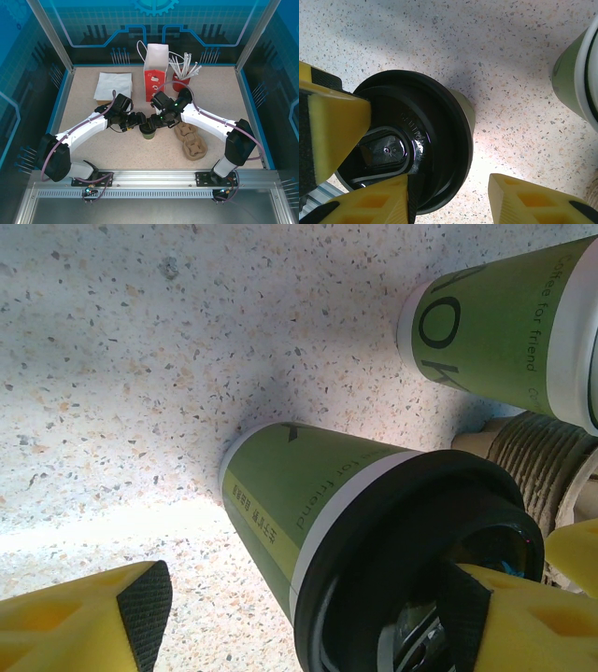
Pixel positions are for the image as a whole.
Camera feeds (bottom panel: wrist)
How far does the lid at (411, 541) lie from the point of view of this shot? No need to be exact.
roughly 89 millimeters
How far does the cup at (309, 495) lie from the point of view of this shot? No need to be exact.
roughly 112 millimeters
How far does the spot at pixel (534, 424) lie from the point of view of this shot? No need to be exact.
roughly 232 millimeters
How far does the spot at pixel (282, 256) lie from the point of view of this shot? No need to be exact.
roughly 175 millimeters
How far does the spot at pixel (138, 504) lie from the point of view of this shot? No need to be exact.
roughly 172 millimeters
